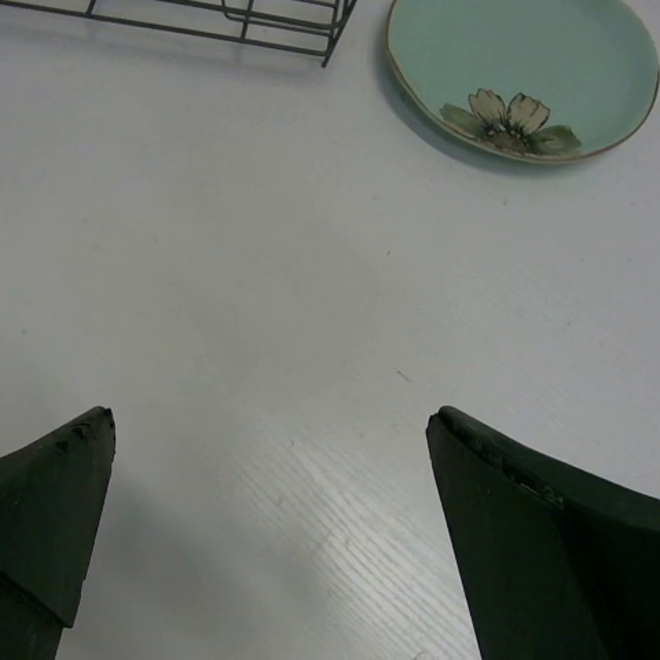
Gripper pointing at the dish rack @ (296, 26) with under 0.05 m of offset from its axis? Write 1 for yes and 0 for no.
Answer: 1
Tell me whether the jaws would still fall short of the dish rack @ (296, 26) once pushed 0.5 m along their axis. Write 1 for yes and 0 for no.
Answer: 0
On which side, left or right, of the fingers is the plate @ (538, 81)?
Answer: right
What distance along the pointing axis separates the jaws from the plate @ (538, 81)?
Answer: 31.7 cm
